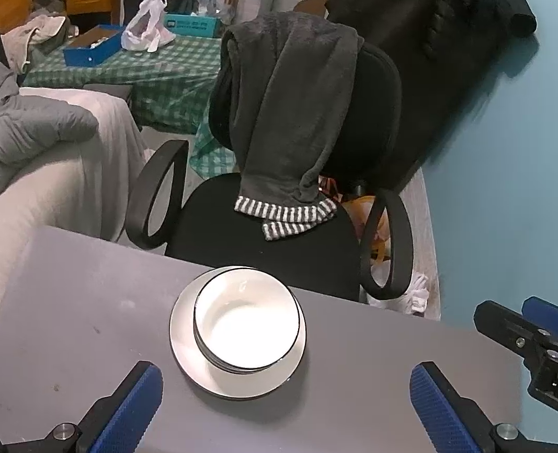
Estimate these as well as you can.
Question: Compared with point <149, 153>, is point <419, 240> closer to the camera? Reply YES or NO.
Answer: YES.

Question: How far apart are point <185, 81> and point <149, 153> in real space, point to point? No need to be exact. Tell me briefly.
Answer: Straight-line distance, point <185, 81> to point <149, 153>: 15 inches.

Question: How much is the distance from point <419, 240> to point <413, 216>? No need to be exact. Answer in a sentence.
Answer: The 3D distance between point <419, 240> and point <413, 216> comes to 5 inches.

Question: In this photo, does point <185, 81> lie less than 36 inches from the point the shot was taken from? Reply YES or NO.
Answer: NO.

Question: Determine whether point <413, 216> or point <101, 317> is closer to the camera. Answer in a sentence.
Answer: Measured from the camera, the closer of point <413, 216> and point <101, 317> is point <101, 317>.

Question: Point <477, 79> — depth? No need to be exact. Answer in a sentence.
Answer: From where the picture was taken, point <477, 79> is about 32 inches away.

